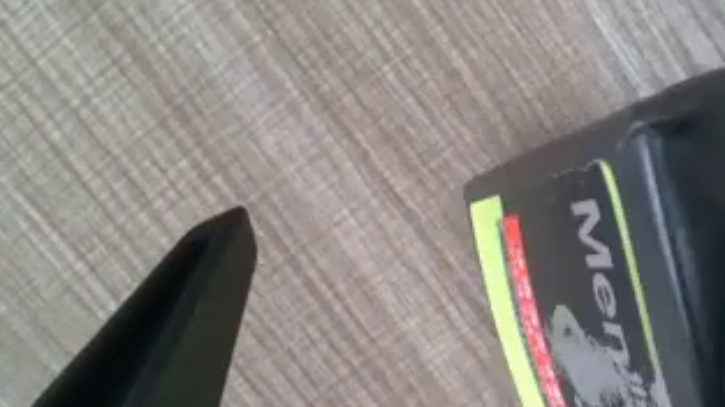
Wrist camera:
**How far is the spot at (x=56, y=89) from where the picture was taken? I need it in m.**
It's roughly 0.192 metres from the lens.

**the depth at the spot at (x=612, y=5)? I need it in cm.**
Estimated at 17.4 centimetres.

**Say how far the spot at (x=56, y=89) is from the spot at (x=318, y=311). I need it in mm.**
Roughly 79 millimetres in a straight line.

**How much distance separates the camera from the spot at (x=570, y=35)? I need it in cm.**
Somewhere near 17.6 centimetres.

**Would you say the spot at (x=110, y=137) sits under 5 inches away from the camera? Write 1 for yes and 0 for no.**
0

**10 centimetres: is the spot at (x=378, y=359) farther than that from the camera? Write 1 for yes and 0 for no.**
1

